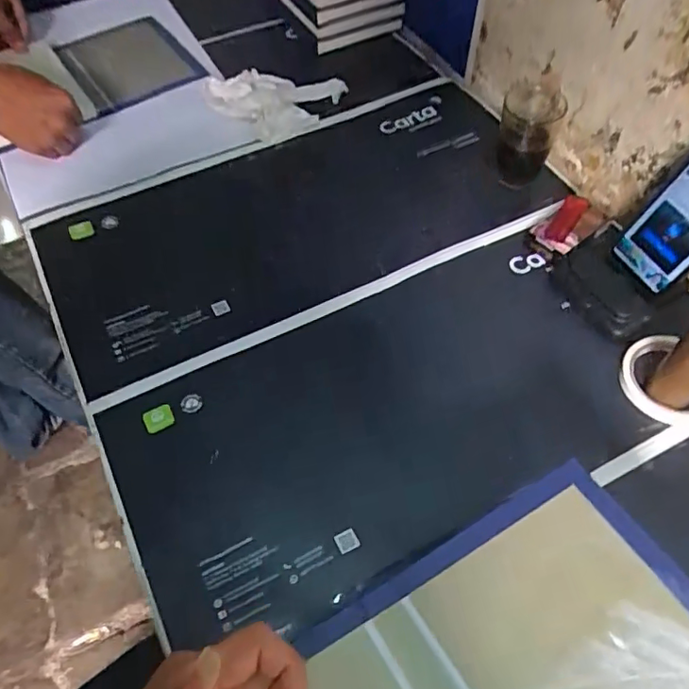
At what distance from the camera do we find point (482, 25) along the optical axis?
0.837m

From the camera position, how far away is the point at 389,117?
0.798m

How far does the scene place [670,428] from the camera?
1.564 feet

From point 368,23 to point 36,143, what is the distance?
57.3 cm

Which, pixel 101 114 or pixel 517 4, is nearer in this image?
pixel 517 4

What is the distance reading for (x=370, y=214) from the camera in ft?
2.629

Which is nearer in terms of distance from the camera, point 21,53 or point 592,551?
point 592,551

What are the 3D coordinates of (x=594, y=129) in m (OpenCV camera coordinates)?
(0.302, -0.254, 0.673)

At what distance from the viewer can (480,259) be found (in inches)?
24.06

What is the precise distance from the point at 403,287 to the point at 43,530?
1257mm

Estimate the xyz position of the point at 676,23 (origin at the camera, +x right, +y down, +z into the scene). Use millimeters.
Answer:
(323, -307, 553)

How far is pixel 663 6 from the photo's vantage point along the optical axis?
55.9 centimetres

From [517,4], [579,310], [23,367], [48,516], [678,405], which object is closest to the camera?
[678,405]

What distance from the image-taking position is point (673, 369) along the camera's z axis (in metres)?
0.443

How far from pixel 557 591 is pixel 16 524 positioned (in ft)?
4.821

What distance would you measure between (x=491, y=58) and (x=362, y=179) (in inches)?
10.24

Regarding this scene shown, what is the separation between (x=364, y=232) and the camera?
0.819m

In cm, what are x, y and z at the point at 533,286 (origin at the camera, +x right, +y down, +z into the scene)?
(20.9, -6.0, 59.4)

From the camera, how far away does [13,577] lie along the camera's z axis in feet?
3.907

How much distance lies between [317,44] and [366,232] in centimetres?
38.7

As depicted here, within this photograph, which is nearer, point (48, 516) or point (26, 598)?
point (26, 598)

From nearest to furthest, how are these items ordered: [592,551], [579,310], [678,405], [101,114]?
1. [592,551]
2. [678,405]
3. [579,310]
4. [101,114]

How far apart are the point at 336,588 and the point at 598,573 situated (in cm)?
19.8
